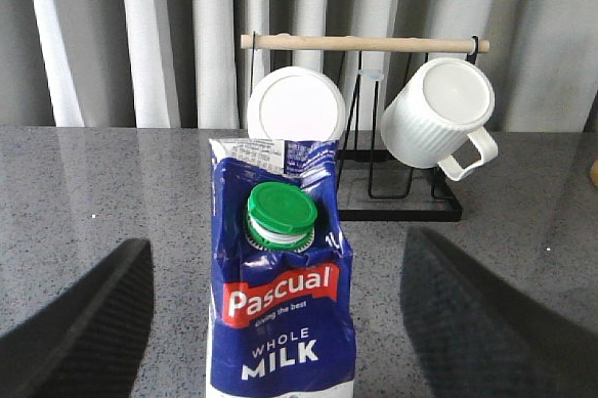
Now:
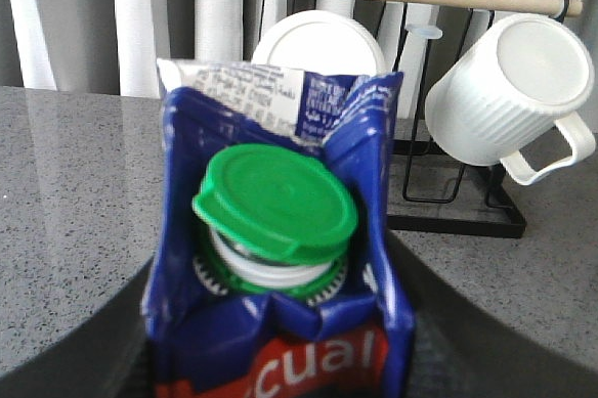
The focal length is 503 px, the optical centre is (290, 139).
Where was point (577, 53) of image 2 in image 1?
[481, 84]
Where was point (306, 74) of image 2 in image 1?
[285, 142]
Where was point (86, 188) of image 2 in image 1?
[124, 206]
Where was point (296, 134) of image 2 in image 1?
[284, 173]
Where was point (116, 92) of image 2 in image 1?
[133, 124]
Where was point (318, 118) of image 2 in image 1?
[294, 163]
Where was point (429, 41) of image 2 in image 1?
[376, 82]
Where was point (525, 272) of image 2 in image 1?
[460, 245]
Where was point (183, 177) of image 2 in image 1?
[232, 198]
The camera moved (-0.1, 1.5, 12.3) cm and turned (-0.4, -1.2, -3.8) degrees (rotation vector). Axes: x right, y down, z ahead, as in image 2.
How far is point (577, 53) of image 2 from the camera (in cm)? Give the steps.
Match in image 1: (481, 84)
Lens distortion: small
Without the rotation = (481, 84) rotated by (0.4, 1.2, 3.8) degrees = (497, 93)
Disparity in x = 497 - 577 = -80 px
Pixels from centre = 497 - 290 = 207 px
Depth = (focal length * move right - pixels from centre * move ahead) / disparity = (503 * (-0.1) - 207 * 12.3) / (-80) = (-50.3 - 2546.1) / (-80) = -2596.4 / (-80) = 32.5 cm
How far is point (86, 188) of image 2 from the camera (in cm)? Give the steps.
Match in image 1: (124, 206)
Lens distortion: small
Without the rotation = (124, 206) rotated by (0.4, 1.2, 3.8) degrees = (132, 191)
Disparity in x = 132 - 86 = 46 px
Pixels from centre = 132 - 290 = -158 px
Depth = (focal length * move right - pixels from centre * move ahead) / disparity = (503 * (-0.1) - (-158) * 12.3) / 46 = (-50.3 - (-1943.4)) / 46 = 1893.1 / 46 = 41.2 cm
